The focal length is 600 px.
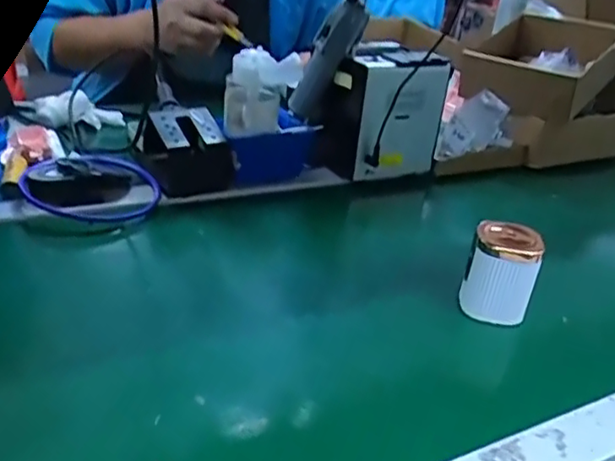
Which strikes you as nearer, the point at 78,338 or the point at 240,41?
the point at 78,338

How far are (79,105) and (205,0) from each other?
259 mm

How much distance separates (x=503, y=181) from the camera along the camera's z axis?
0.85 m

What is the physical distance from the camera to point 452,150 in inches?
32.26

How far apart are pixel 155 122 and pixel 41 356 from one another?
0.942 ft

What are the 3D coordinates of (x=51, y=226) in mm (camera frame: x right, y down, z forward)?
(-264, -4, 622)

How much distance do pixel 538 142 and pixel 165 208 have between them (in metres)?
0.54

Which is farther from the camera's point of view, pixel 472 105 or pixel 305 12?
pixel 305 12

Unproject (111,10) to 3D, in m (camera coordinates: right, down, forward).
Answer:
(-0.341, -0.382, 1.051)

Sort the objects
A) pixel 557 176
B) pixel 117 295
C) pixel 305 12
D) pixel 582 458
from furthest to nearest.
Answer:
pixel 305 12, pixel 557 176, pixel 117 295, pixel 582 458

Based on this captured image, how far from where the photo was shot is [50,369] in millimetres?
673

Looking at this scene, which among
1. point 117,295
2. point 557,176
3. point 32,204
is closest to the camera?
point 32,204

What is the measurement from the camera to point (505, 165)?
0.84 meters

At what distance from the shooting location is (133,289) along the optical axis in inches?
26.22

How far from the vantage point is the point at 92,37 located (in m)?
1.08

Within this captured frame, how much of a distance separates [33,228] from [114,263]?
88 millimetres

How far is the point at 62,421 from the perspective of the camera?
69.1 cm

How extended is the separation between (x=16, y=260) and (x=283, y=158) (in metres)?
0.31

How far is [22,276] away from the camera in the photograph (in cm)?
64.2

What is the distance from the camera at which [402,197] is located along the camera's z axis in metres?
0.77

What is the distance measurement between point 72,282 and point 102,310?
4.5 centimetres

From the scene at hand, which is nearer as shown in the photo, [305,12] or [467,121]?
[467,121]

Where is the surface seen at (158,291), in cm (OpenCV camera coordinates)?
(-16.6, 6.8, 67.3)
